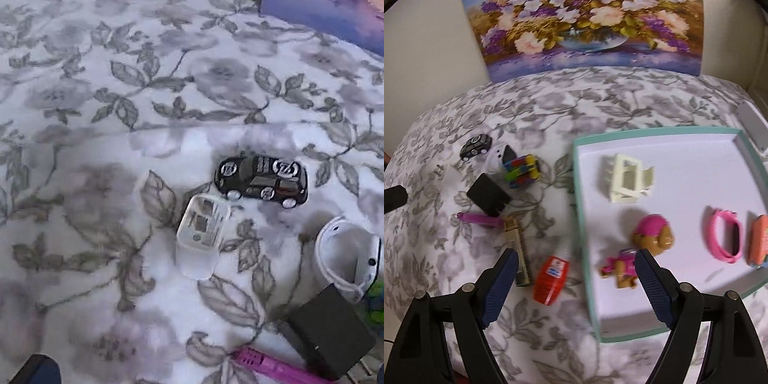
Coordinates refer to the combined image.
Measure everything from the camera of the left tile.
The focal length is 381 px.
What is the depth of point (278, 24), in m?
0.42
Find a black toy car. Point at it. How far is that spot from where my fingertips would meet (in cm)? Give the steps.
Where the fingertips would meet: at (214, 344), depth ≈ 13.1 cm
Black toy car: at (261, 179), depth ≈ 27.7 cm
Forward = object depth − fingertip depth = 27.7 − 13.1 = 14.6 cm
Right of the fingertips ≈ 3.5 cm
Down from the fingertips ≈ -8.4 cm
Total distance = √(forward² + right² + down²) = √(14.6² + 3.5² + (-8.4)²) = 17.2 cm
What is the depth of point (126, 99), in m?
0.34
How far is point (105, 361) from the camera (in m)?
0.23
